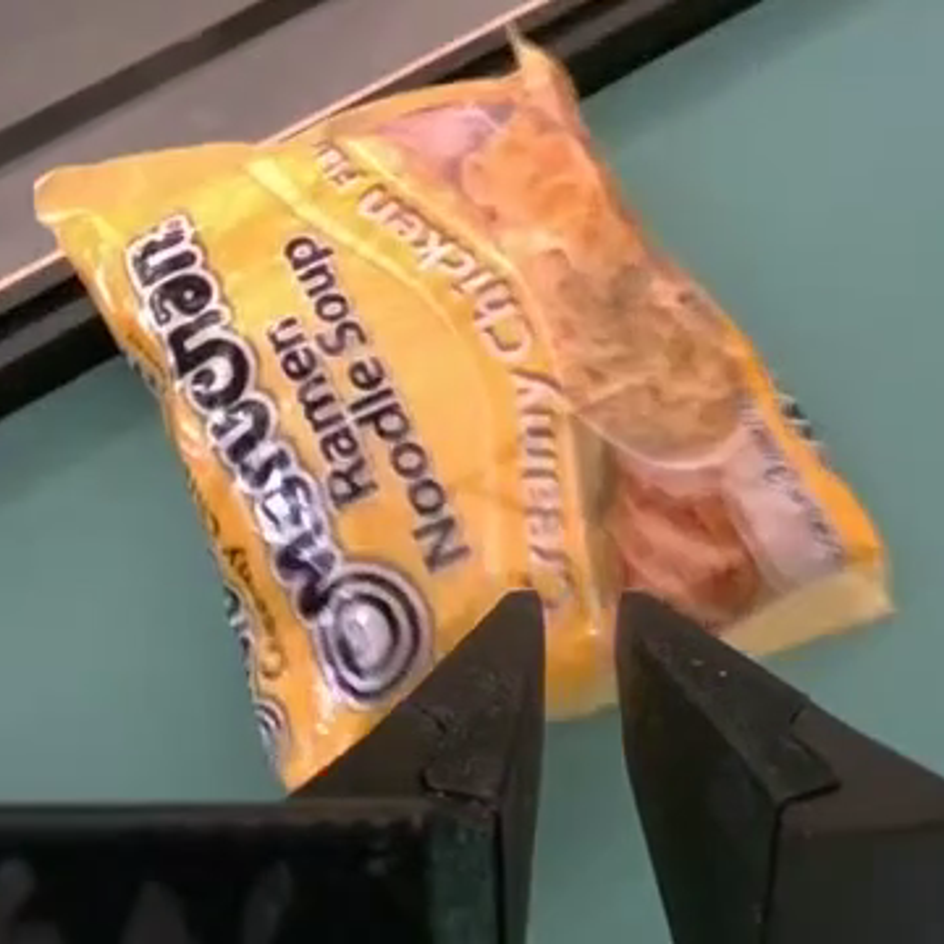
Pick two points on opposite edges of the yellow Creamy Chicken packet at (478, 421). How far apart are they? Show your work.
Actual span ≈ 13.2 cm
Endpoints: (346, 113), (601, 706)
Span in the image = √((601 - 346)² + (706 - 113)²) = 646 px
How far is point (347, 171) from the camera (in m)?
0.170
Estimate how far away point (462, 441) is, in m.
0.149
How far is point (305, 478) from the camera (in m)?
0.146
